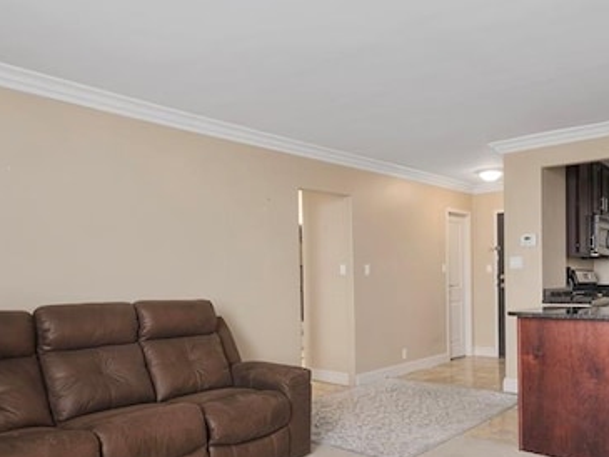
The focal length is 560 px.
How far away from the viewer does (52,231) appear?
3616 millimetres

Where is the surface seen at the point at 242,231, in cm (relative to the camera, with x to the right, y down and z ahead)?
(-52, 3, 476)

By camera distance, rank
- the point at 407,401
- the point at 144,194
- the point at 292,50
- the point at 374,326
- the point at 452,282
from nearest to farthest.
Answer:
the point at 292,50 < the point at 144,194 < the point at 407,401 < the point at 374,326 < the point at 452,282

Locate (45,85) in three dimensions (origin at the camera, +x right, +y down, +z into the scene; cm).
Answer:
(-161, -89, 359)

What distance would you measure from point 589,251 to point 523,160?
134cm

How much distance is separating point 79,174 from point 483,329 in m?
5.68

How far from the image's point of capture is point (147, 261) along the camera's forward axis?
4.09 meters

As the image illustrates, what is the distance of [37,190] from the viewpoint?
357 cm

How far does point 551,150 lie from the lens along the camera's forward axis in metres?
5.03

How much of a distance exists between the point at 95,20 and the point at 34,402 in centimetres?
198

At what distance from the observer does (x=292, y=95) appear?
3.87m

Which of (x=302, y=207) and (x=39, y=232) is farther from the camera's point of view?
(x=302, y=207)

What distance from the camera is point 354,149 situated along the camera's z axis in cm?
550

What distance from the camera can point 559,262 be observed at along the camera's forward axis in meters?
5.44

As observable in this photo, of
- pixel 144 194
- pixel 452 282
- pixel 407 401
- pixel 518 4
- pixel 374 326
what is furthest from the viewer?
pixel 452 282

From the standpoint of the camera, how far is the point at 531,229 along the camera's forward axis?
5.15 metres

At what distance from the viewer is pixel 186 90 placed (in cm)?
379

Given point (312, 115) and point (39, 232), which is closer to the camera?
point (39, 232)

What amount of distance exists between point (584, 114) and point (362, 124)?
175 cm

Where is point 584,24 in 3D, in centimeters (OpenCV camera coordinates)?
(138, -101, 272)

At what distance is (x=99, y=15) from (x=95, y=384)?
6.48ft

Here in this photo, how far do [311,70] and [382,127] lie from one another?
1440 mm
